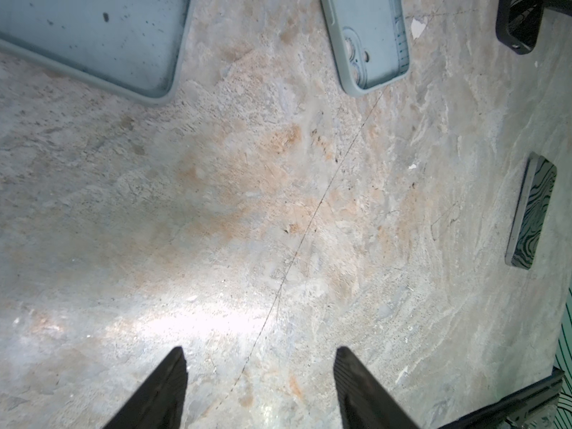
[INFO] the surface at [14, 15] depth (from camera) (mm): 93
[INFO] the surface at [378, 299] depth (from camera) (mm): 240
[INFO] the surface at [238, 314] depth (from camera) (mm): 163
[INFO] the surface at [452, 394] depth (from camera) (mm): 336
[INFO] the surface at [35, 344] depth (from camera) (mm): 105
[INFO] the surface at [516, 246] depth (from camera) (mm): 369
